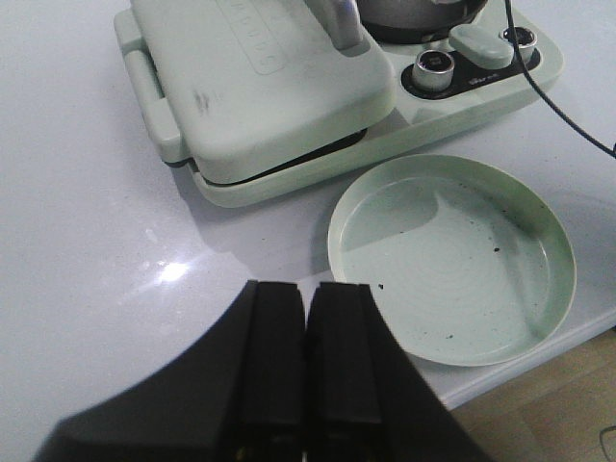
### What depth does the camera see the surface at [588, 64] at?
51.3 cm

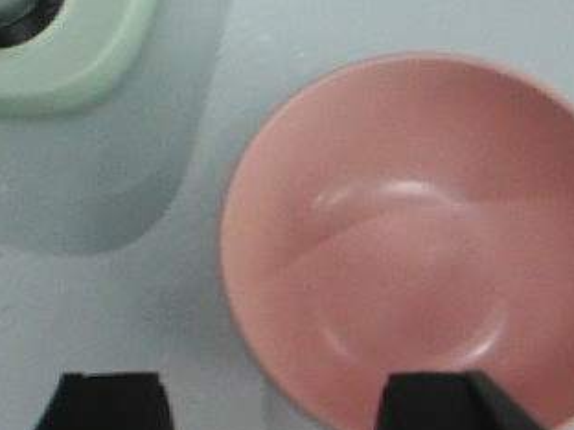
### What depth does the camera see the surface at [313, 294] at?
32.7 cm

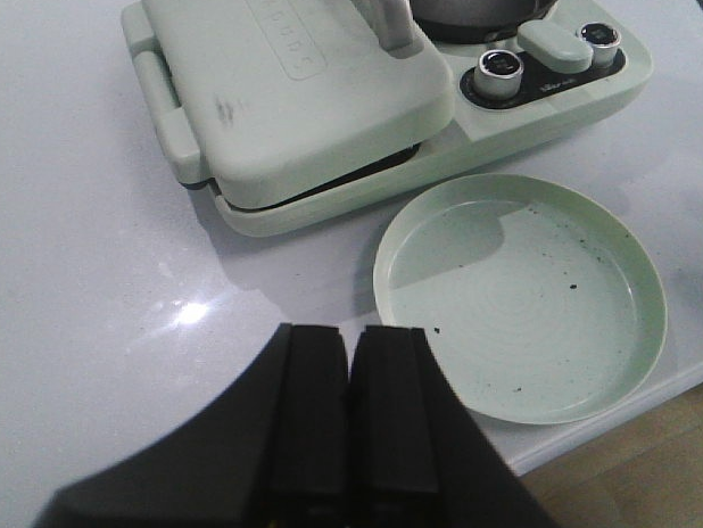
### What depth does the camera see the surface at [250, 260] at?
40.5 cm

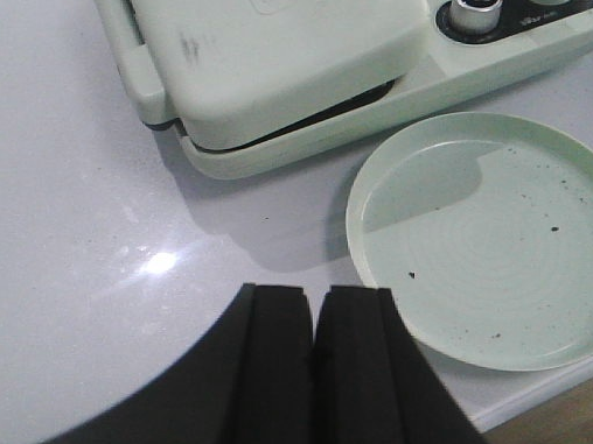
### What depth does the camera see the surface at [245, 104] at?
32.3 cm

